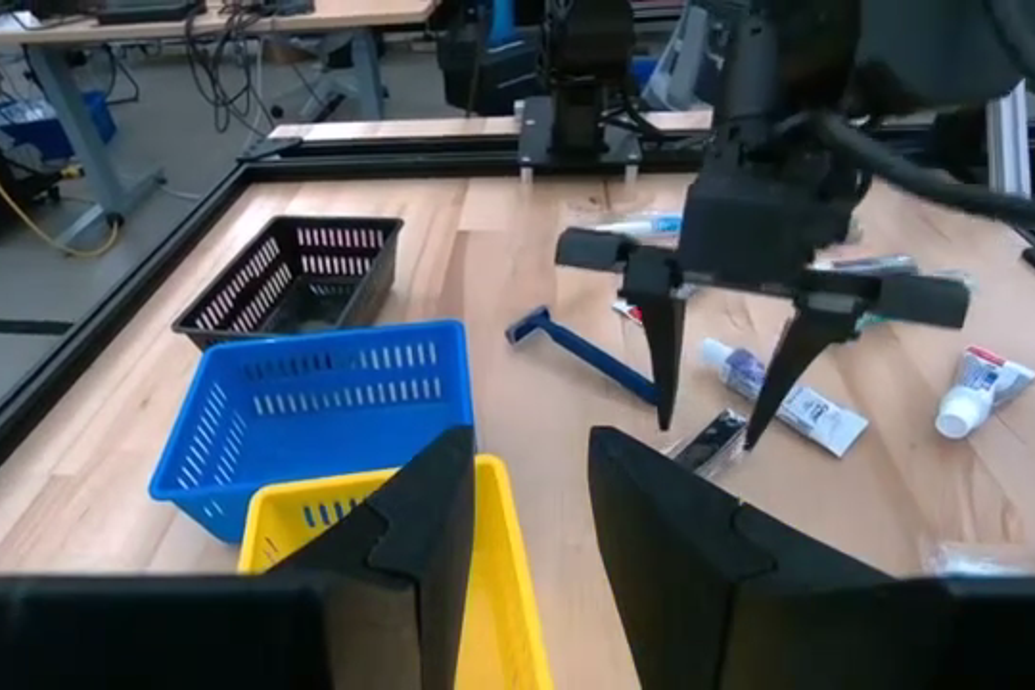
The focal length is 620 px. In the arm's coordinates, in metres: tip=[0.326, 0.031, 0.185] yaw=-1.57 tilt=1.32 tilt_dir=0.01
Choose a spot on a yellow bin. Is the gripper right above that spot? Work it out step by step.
Yellow bin: pixel (501, 662)
Spot straight below the gripper: below the picture
Error right in the picture ≈ -0.013 m
Error up in the picture ≈ 0.063 m
Picture right, in the arm's axes = (cos(yaw), sin(yaw)) = (cos(-1.57), sin(-1.57)) = (0.001, -1.000)
Picture up, in the arm's axes = (-sin(yaw), cos(yaw)) = (1.000, 0.001)
Move = error right × picture right + error up × picture up = -0.013 × (0.001, -1.000) + 0.063 × (1.000, 0.001) = (0.063, 0.013) m
Goal = tip + move = (0.326, 0.031) + (0.063, 0.013) = (0.389, 0.044) m
Length of the move = √(0.063² + 0.013²) = 0.064 m
Lined up (within 0.02 m)? 0.064 ≥ 0.02, so no
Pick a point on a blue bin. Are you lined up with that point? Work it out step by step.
Blue bin: pixel (326, 403)
Spot straight below the gripper: below the picture
Error right in the picture ≈ -0.116 m
Error up in the picture ≈ 0.220 m
Picture right, in the arm's axes = (cos(yaw), sin(yaw)) = (cos(-1.57), sin(-1.57)) = (0.001, -1.000)
Picture up, in the arm's axes = (-sin(yaw), cos(yaw)) = (1.000, 0.001)
Move = error right × picture right + error up × picture up = -0.116 × (0.001, -1.000) + 0.220 × (1.000, 0.001) = (0.220, 0.116) m
Goal = tip + move = (0.326, 0.031) + (0.220, 0.116) = (0.546, 0.147) m
Length of the move = √(0.220² + 0.116²) = 0.249 m
Lined up (within 0.02 m)? 0.249 ≥ 0.02, so no
